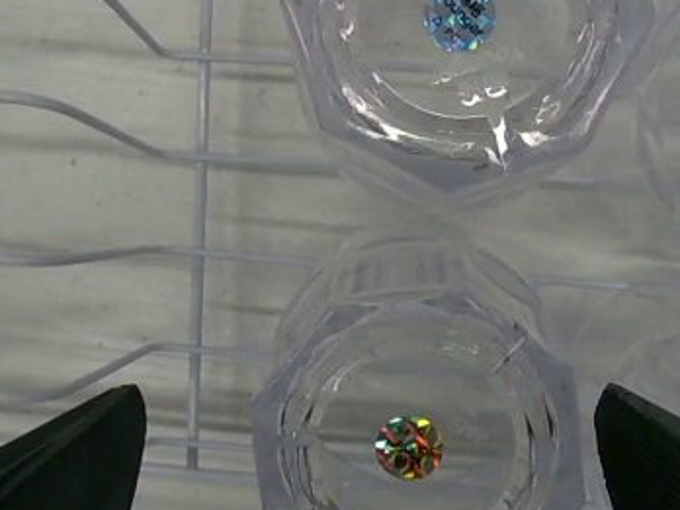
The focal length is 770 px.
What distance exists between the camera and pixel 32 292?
0.271m

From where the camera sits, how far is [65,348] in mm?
272

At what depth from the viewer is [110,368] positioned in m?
0.271

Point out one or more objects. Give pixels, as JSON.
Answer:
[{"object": "clear cup", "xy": [407, 469]}]

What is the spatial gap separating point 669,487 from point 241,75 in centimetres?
19.0

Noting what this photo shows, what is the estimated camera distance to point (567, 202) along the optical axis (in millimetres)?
247

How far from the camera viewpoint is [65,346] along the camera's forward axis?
0.272 metres

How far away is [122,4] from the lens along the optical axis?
25.6 cm

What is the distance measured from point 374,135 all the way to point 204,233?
0.427 feet

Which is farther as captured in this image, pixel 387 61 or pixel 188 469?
pixel 188 469

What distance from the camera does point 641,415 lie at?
12.1 cm

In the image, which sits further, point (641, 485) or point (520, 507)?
point (520, 507)

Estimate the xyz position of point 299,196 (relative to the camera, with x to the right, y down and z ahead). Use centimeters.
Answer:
(-1.3, -1.9, 25.6)

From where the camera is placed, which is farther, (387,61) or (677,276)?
(677,276)

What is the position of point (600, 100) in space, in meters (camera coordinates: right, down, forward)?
(0.048, -0.028, 0.140)

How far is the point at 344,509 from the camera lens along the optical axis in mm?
153

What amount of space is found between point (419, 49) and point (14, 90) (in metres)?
0.175

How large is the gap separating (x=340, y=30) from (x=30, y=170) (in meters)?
0.164
